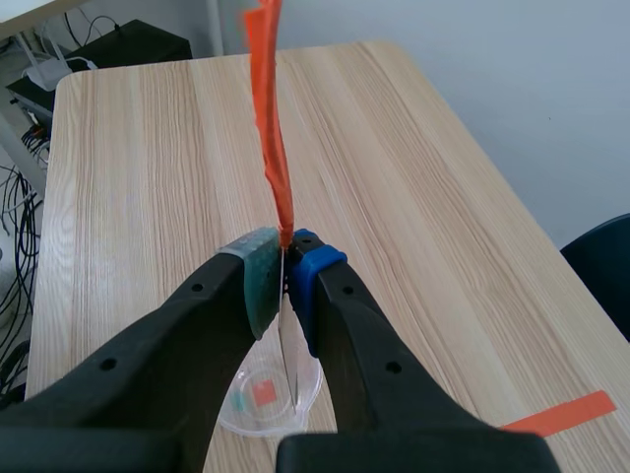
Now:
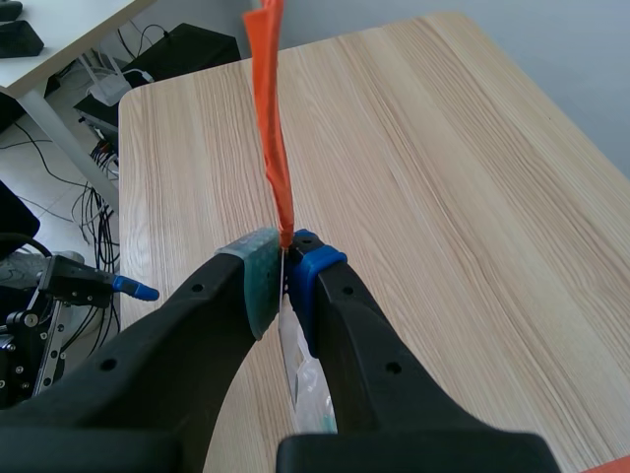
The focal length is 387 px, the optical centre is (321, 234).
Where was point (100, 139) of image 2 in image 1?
[34, 124]
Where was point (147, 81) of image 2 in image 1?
[90, 68]
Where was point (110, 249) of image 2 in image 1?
[33, 241]
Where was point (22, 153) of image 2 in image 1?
out of view
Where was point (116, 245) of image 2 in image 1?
[39, 235]
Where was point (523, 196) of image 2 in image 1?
[434, 207]
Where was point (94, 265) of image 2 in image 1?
[12, 257]
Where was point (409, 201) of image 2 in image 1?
[333, 203]
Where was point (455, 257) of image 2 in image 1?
[370, 256]
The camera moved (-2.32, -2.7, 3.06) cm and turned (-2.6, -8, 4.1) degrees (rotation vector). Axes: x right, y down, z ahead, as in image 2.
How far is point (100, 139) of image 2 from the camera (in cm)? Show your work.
Same point in image 1: (34, 124)
Lens distortion: small
Without the rotation = (34, 124) rotated by (2.6, 8, -4.1) degrees = (101, 133)
Disparity in y = 133 - 139 = -6 px, too small to triangulate
Depth by eye ~ 106.8 cm
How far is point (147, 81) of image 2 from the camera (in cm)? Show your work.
Same point in image 1: (90, 68)
Lens distortion: small
Without the rotation = (90, 68) rotated by (2.6, 8, -4.1) degrees = (144, 74)
Disparity in y = 74 - 81 = -7 px, too small to triangulate
Depth by eye ~ 105.5 cm
